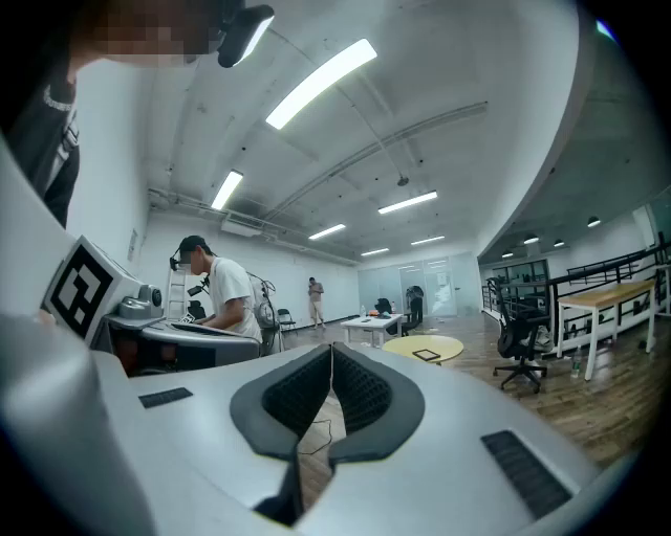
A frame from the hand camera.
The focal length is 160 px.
Tell me the distance from the camera to the surface at (337, 194). Give it in feet. Digits only.
12.9
How far does the camera sit from the surface at (263, 136) in feet? Digits only.
6.2
From this vantage point, how far off is the surface at (260, 182) in feet? Digits only.
9.6
